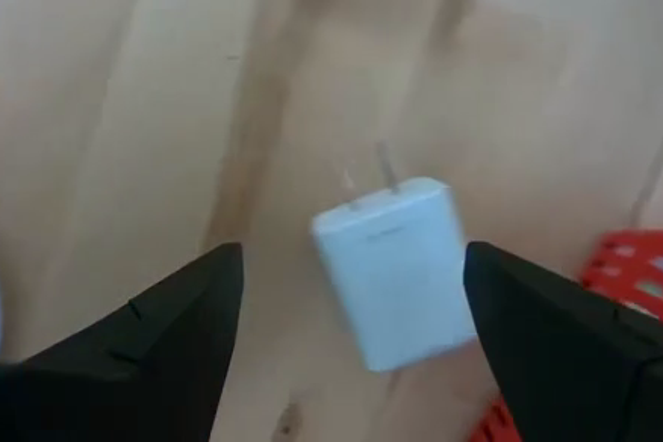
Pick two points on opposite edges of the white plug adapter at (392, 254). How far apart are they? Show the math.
Actual size ≈ 3.8 cm
Opposite edges: (331, 278), (462, 228)
Size in the image = √((462 - 331)² + (278 - 228)²) = 140 px
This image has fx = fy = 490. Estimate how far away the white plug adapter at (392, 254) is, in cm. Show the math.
Depth = focal length × actual size / size in the image = 490 × 3.8 / 140 = 13.3 cm
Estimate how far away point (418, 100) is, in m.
0.153
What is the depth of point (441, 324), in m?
0.133
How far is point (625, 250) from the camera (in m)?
0.147
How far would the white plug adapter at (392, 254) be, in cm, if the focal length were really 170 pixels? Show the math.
Depth = focal length × actual size / size in the image = 170 × 3.8 / 140 = 4.6 cm
